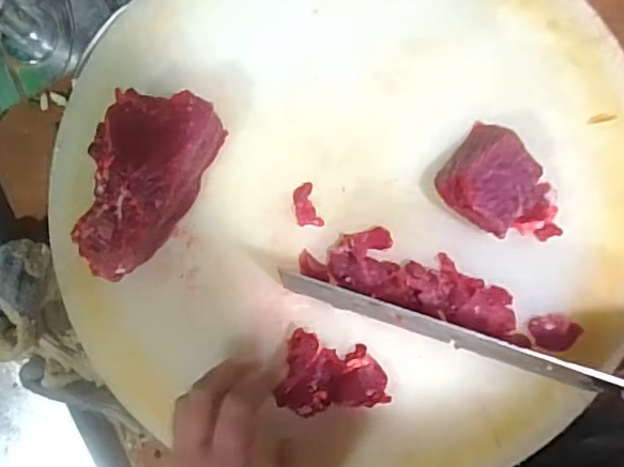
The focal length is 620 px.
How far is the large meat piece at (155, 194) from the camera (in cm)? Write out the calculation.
Endpoints: (186, 90), (95, 276)
Physical size ≈ 14.3 cm
Size in pixels = √((186 - 95)² + (276 - 90)²) = 207 px
Depth = focal length · physical size / size in pixels = 620 · 14.3 / 207 = 42.8 cm
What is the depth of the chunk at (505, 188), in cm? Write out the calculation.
Endpoints: (433, 184), (550, 185)
Physical size ≈ 7.4 cm
Size in pixels = √((550 - 433)² + (185 - 184)²) = 117 px
Depth = focal length · physical size / size in pixels = 620 · 7.4 / 117 = 39.2 cm
